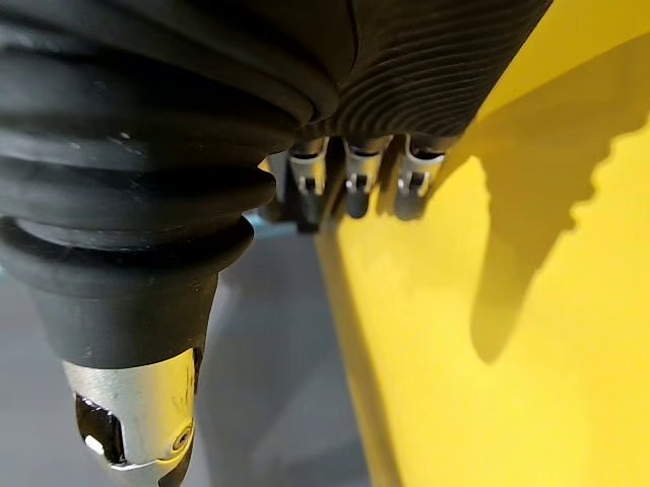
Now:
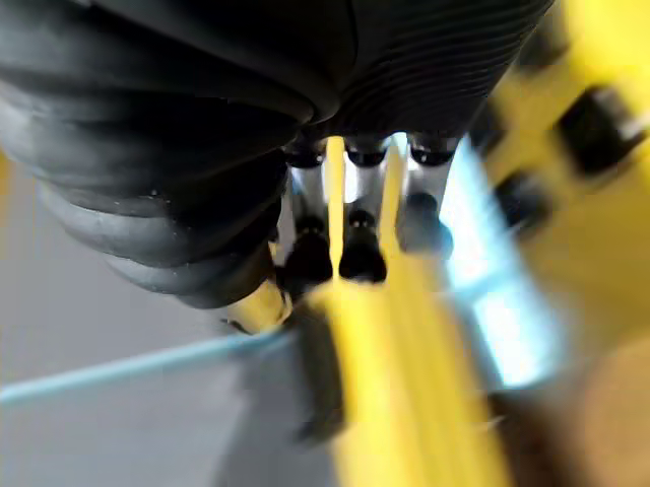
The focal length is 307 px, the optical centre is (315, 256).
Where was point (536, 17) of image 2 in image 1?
on the gripper
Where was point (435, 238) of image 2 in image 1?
moved
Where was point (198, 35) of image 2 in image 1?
on the gripper
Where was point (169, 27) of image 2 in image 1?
on the gripper
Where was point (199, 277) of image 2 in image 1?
on the gripper
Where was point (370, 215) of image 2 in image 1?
moved
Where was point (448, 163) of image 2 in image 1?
on the gripper
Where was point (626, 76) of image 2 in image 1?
out of view
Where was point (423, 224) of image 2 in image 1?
moved
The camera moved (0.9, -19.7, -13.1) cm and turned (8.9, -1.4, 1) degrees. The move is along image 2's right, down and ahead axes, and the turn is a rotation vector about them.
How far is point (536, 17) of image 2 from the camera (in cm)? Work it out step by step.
Match in image 1: it moves with the camera, so can't triangulate
Depth by eye ≈ 6.1 cm
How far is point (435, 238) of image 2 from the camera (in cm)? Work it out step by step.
Match in image 1: it moved, so can't triangulate
Depth by eye ≈ 10.8 cm
